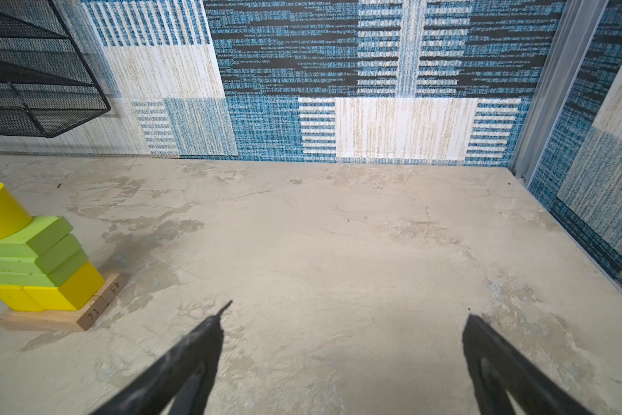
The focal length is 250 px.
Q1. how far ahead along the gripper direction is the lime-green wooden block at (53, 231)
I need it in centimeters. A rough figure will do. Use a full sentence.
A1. Depth-wise, along the approach, the lime-green wooden block at (53, 231) lies in front of the fingers by 10cm.

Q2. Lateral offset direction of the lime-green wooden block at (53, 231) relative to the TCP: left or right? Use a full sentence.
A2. For alignment with the lime-green wooden block at (53, 231), the direction of travel is left.

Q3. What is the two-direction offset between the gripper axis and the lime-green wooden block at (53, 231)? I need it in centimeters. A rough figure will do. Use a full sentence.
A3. Aligning the claw with the lime-green wooden block at (53, 231) in the gripper's own frame takes 23cm left and 3cm down.

